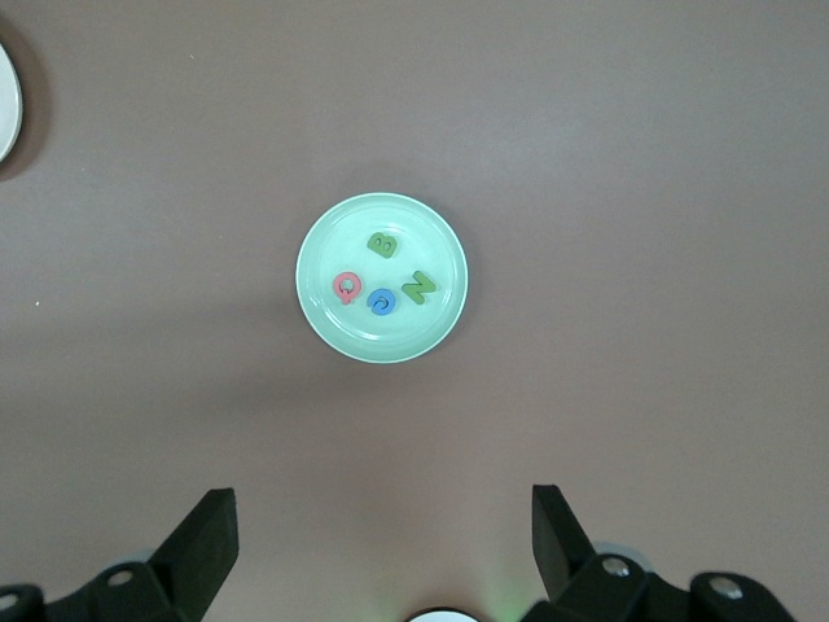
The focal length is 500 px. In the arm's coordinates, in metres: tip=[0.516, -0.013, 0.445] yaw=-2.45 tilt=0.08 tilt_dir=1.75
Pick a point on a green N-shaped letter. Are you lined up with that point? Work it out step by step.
Green N-shaped letter: at (424, 285)
Where the gripper would land: (419, 293)
Offset right in the image ≈ 0.006 m
Offset up in the image ≈ 0.009 m
Image right, in the arm's axes = (cos(yaw), sin(yaw)) = (cos(-2.45), sin(-2.45)) = (-0.770, -0.638)
Image up, in the arm's axes = (-sin(yaw), cos(yaw)) = (0.638, -0.770)
Move = offset right × image right + offset up × image up = 0.006 × (-0.770, -0.638) + 0.009 × (0.638, -0.770) = (0.001, -0.011) m
New position = tip + move = (0.516, -0.013) + (0.001, -0.011) = (0.517, -0.024) m
Length of the move = √(0.001² + (-0.011)²) = 0.011 m
Lined up (within 0.02 m)? 0.011 < 0.02, so yes
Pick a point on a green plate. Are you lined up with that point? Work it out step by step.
Green plate: at (381, 264)
Where the gripper would land: (419, 293)
Offset right in the image ≈ -0.044 m
Offset up in the image ≈ 0.035 m
Image right, in the arm's axes = (cos(yaw), sin(yaw)) = (cos(-2.45), sin(-2.45)) = (-0.770, -0.638)
Image up, in the arm's axes = (-sin(yaw), cos(yaw)) = (0.638, -0.770)
Move = offset right × image right + offset up × image up = -0.044 × (-0.770, -0.638) + 0.035 × (0.638, -0.770) = (0.056, 0.001) m
New position = tip + move = (0.516, -0.013) + (0.056, 0.001) = (0.572, -0.012) m
Length of the move = √(0.056² + 0.001²) = 0.056 m
Lined up (within 0.02 m)? 0.056 ≥ 0.02, so no
